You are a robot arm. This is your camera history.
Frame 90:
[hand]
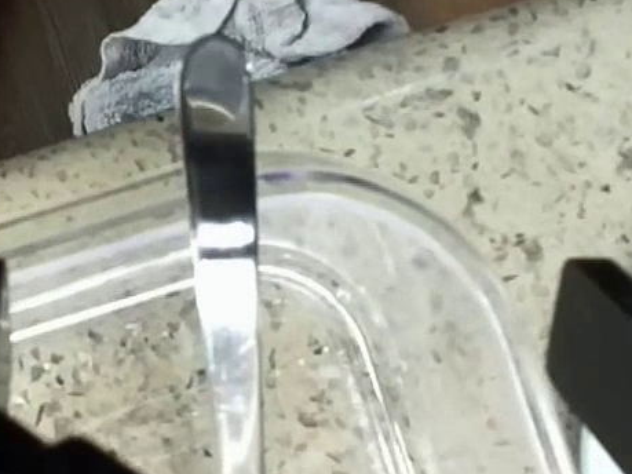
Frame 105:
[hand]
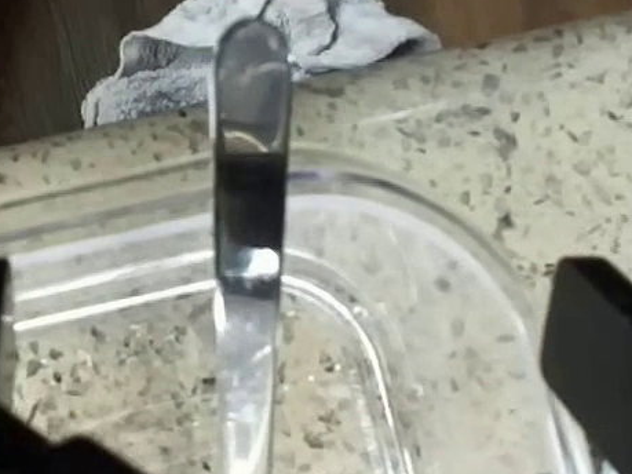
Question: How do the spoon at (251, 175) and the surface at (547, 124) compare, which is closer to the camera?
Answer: The spoon at (251, 175).

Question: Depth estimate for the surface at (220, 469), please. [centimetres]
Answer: 22 centimeters.

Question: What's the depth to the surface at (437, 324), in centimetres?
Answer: 24 centimeters.

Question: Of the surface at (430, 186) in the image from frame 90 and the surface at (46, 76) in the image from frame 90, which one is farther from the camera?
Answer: The surface at (46, 76) in the image from frame 90.

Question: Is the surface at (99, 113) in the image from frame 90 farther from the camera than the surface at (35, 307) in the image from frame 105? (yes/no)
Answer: Yes.

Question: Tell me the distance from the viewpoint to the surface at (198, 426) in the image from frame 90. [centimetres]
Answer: 23 centimeters.

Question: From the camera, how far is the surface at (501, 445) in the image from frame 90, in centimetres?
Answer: 25 centimeters.

